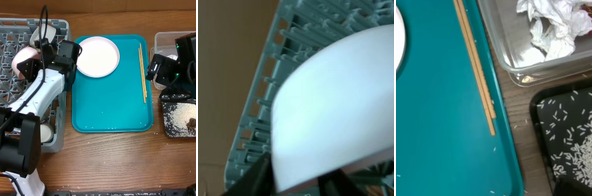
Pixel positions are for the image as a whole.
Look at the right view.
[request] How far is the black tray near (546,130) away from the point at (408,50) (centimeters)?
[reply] 24.1
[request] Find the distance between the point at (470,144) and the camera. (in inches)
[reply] 13.8
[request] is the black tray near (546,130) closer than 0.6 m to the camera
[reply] yes
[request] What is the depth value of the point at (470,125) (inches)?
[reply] 13.9
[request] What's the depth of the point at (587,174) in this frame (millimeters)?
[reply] 329
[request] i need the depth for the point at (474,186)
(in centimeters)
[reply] 34.6
